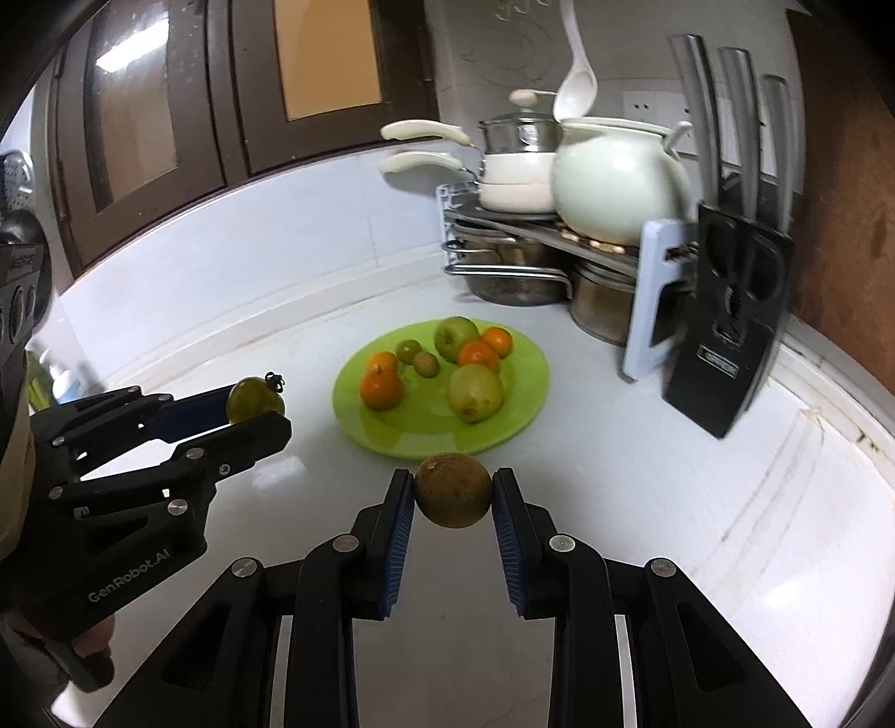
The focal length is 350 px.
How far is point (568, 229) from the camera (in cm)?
33.9
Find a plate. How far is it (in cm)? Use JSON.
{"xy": [420, 428], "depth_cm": 30.5}
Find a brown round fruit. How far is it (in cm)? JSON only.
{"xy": [452, 486], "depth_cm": 10.7}
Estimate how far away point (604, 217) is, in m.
0.271
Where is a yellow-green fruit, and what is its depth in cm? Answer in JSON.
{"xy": [256, 395], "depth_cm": 13.4}
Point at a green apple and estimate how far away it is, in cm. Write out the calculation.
Position in the image: (455, 330)
Edges: (438, 351), (468, 319)
Size in pixels = √((468 - 438)² + (351 - 319)²) = 44 px
True size ≈ 4.7 cm
Distance from the camera = focal length × true size / size in pixels = 350 × 4.7 / 44 = 37.4 cm
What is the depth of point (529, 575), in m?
0.069
